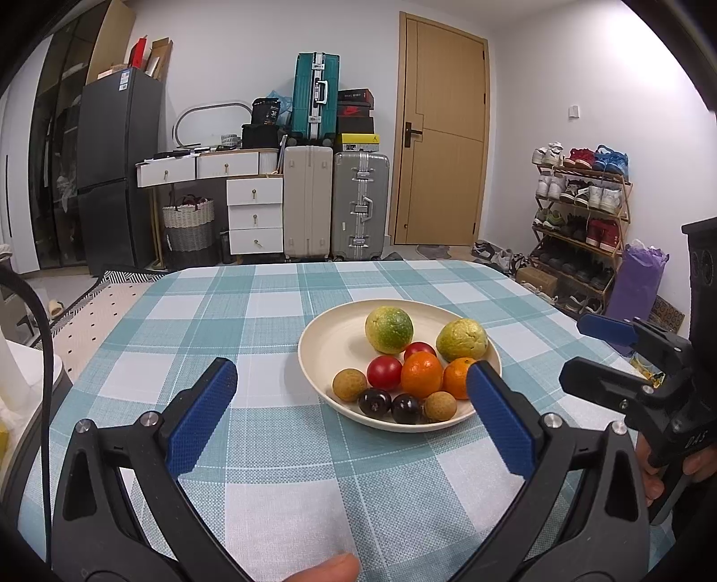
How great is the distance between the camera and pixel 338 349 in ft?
0.922

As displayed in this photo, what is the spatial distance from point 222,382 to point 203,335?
0.227 metres

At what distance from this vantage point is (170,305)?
33.9cm

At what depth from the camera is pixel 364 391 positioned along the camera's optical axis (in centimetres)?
20.1

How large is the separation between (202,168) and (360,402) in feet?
5.382

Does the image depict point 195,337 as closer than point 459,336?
No

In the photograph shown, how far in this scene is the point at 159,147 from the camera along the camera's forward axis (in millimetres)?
1559

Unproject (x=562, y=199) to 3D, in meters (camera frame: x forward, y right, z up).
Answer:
(1.226, 1.248, 0.478)

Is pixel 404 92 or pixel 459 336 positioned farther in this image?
pixel 404 92

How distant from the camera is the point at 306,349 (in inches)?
9.95

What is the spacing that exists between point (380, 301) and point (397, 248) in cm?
196.4

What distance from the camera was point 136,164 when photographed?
4.007 ft

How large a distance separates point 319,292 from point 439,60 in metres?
2.484

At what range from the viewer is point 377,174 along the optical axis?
1581 millimetres

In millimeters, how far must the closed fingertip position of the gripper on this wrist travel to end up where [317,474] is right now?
102

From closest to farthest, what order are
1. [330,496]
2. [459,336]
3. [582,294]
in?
[330,496] → [459,336] → [582,294]

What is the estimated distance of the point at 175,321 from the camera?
30.7 cm

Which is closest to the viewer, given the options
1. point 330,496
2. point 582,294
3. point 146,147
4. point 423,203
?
point 330,496

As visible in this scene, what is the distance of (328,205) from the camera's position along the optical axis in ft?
5.345

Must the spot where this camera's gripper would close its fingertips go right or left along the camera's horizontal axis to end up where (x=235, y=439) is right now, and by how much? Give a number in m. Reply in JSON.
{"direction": "left", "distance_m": 0.088}

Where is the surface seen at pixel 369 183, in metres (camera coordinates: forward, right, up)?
(1.594, 0.112, 0.585)

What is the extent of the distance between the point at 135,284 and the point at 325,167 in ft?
4.620

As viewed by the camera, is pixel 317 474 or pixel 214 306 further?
pixel 214 306

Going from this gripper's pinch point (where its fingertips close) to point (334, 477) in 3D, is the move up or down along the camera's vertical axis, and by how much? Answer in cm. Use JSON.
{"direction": "down", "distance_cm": 9.8}

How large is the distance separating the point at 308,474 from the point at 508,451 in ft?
0.456

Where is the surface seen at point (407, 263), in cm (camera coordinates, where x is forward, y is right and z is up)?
(55.6, 11.5, 3.4)

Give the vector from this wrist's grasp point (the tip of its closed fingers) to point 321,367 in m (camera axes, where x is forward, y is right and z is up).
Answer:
(0.121, -0.028, -0.047)
